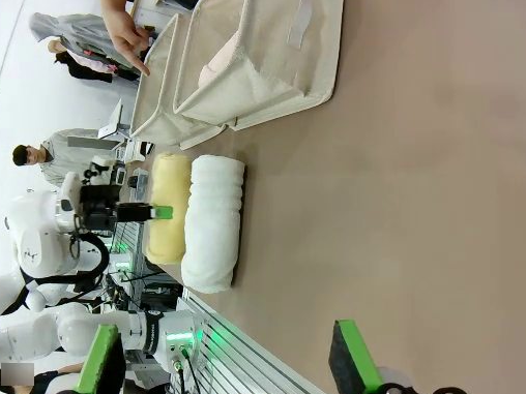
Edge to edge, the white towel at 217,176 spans 8.2 cm.
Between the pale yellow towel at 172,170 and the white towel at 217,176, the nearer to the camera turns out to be the white towel.
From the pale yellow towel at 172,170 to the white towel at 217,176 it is 17.9 cm.
